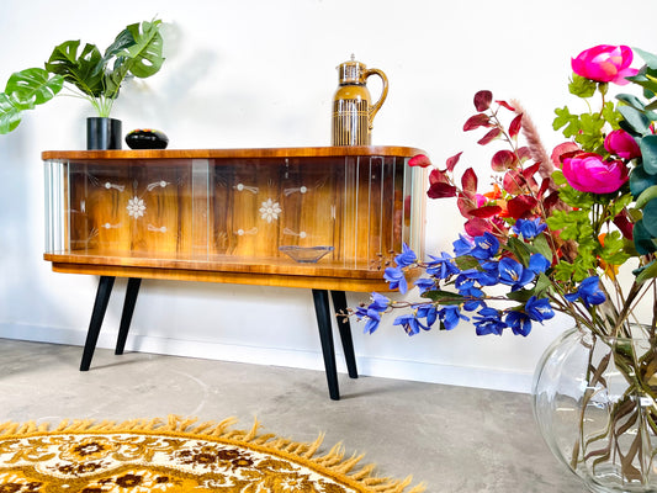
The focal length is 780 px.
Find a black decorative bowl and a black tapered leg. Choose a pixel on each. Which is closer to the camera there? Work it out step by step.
Black decorative bowl: at (147, 139), depth ≈ 259.8 cm
Black tapered leg: at (327, 340), depth ≈ 235.1 cm
Compare the depths: 235.1 < 259.8
Closer to the camera: black tapered leg
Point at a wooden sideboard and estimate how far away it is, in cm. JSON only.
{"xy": [234, 221], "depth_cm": 248.7}
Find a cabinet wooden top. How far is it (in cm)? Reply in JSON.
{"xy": [244, 153], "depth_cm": 239.1}
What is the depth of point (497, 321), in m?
1.375
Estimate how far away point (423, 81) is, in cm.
253.5
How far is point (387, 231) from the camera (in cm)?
231.0
